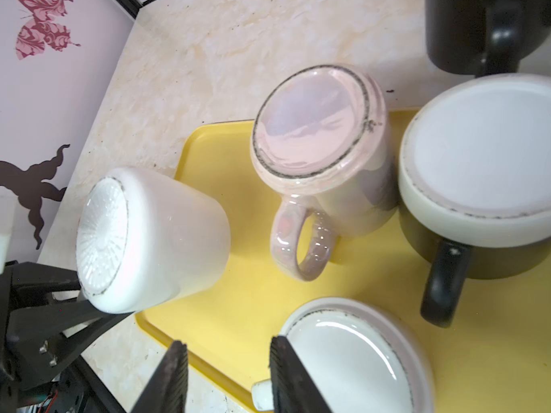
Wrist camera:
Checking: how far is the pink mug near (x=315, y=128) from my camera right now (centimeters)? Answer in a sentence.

From where the picture was taken, the pink mug near (x=315, y=128) is about 16.4 centimeters away.

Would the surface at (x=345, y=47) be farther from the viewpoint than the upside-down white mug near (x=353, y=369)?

Yes

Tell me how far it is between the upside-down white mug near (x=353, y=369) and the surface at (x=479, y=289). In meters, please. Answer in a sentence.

The distance of the upside-down white mug near (x=353, y=369) from the surface at (x=479, y=289) is about 0.113 meters.

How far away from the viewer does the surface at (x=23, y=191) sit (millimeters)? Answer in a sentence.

The distance from the camera to the surface at (x=23, y=191) is 535 millimeters.

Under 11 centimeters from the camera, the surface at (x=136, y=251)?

No

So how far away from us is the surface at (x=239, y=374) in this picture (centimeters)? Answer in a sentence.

Seen from the camera, the surface at (x=239, y=374) lies at a depth of 26.2 centimeters.

